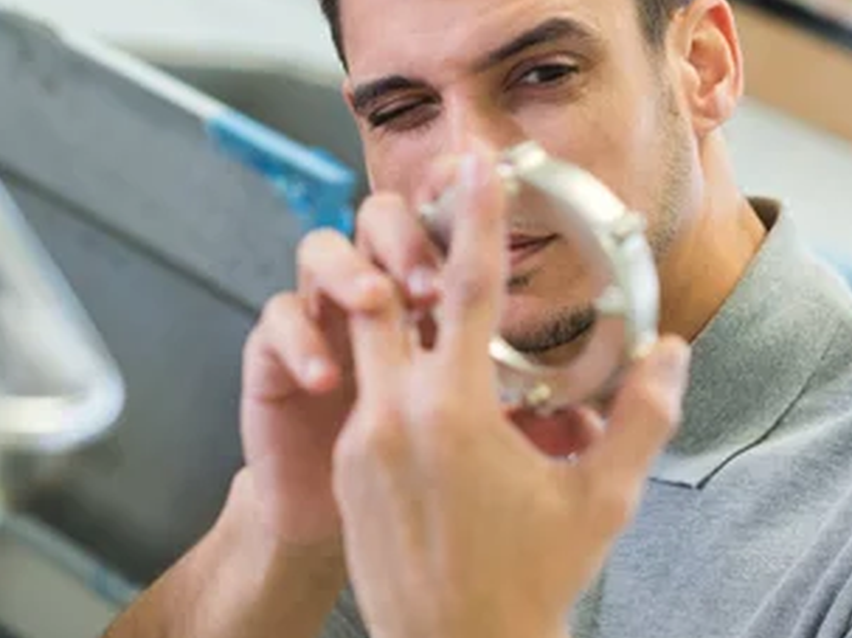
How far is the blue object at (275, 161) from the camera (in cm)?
167.0
